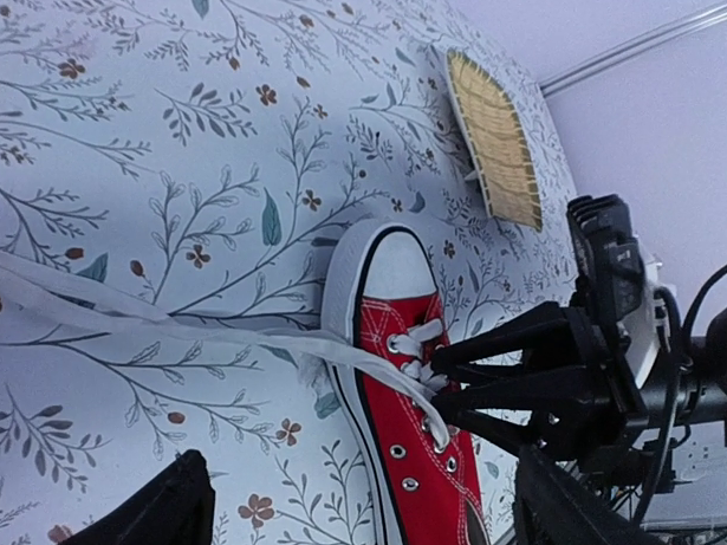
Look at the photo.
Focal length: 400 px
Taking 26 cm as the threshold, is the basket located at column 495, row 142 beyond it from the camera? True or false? True
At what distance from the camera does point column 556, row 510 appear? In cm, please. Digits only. 7.1
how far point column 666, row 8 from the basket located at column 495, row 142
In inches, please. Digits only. 22.8
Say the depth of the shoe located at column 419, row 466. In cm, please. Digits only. 19.6
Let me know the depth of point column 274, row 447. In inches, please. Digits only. 7.6
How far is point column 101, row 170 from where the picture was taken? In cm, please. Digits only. 16.3
